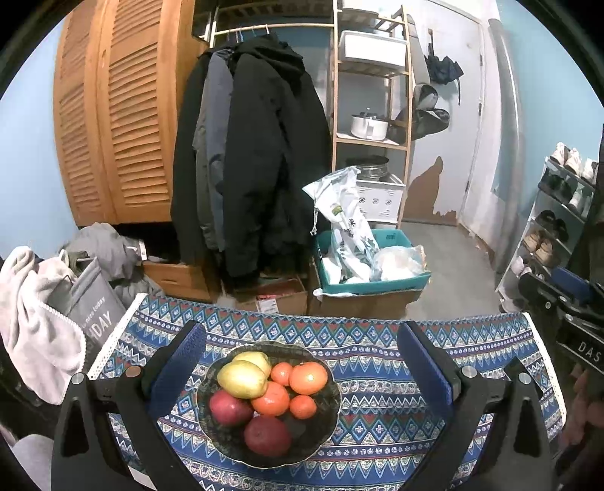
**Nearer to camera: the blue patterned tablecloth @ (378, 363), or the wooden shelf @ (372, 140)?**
the blue patterned tablecloth

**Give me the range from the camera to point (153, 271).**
91.1 centimeters

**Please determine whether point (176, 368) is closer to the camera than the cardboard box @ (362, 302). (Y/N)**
Y

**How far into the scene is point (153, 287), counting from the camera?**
90.6 centimeters

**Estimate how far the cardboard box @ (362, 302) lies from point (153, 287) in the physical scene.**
89.9 centimeters

